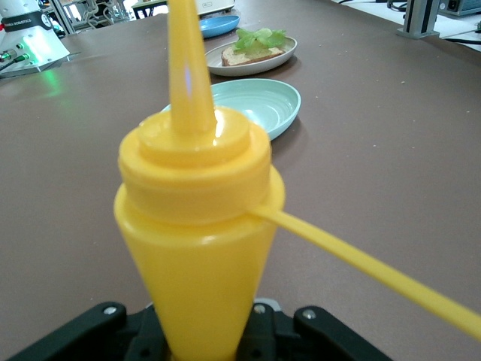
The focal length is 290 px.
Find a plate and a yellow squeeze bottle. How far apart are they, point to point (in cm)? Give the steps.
Plate: at (291, 41), depth ≈ 60.0 cm
Yellow squeeze bottle: at (196, 167), depth ≈ 6.3 cm
Gap across the image ≈ 30.8 cm
Depth gap = 60.0 − 6.3 = 53.7 cm
Total distance = √(gap across the image² + depth gap²) = √(30.8² + 53.7²) = 61.9 cm
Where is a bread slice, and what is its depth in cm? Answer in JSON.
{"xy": [233, 58], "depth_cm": 57.8}
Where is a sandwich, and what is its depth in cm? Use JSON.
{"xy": [259, 45], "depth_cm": 57.8}
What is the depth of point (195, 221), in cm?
6.4
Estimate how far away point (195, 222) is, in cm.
6.5
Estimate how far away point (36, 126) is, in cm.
54.2
